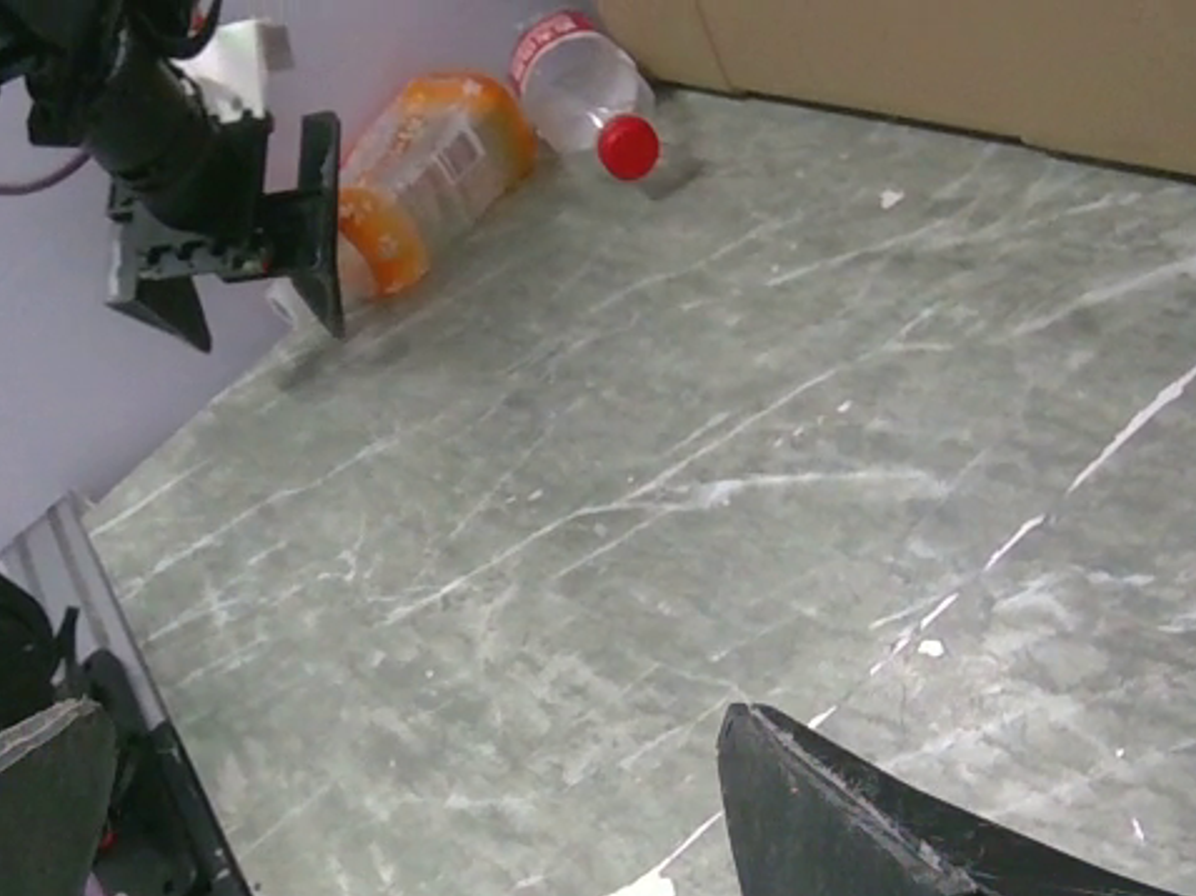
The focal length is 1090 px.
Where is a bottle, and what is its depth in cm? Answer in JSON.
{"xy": [581, 86], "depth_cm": 67.4}
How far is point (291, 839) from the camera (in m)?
0.47
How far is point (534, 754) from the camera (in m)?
0.43
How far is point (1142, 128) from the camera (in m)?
0.42
